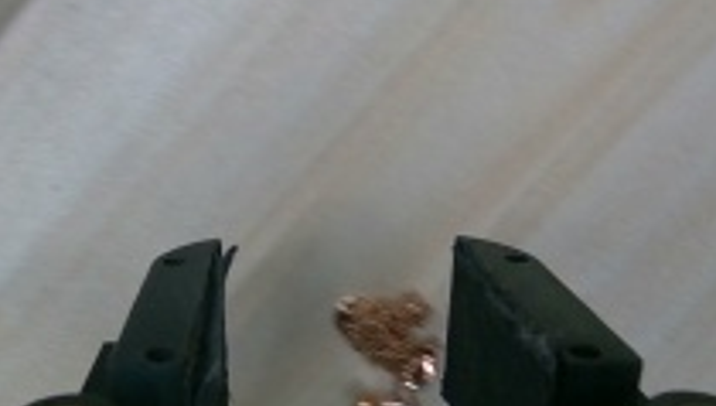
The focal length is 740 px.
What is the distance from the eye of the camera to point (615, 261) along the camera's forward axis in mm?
133

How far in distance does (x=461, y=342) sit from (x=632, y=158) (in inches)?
2.17

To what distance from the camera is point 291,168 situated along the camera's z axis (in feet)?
0.42

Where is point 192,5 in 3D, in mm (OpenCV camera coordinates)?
(-28, -33, 125)

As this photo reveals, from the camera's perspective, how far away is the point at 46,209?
124mm

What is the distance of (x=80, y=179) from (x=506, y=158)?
73 millimetres

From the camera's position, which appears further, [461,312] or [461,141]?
[461,141]

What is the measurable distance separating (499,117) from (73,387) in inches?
3.45

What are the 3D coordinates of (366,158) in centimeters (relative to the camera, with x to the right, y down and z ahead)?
(0.1, -0.7, 12.8)

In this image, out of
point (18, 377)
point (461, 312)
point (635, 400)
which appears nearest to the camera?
point (635, 400)

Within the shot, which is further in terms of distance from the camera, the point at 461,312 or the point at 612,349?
the point at 461,312

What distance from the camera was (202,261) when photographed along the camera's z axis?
95 millimetres

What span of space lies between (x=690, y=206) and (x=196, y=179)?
85mm

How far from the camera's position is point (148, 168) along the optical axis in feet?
0.41

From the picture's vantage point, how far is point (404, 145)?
5.07 inches

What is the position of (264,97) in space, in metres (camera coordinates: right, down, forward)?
(-0.016, -0.018, 0.127)

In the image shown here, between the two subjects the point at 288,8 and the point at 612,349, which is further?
the point at 288,8

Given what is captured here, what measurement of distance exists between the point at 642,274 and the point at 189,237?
79 mm

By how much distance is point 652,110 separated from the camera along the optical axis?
0.13m

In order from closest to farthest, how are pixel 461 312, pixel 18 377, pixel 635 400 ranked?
pixel 635 400 < pixel 461 312 < pixel 18 377

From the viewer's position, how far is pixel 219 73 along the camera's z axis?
0.413 ft

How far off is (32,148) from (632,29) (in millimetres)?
104

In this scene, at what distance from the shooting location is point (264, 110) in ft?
0.41
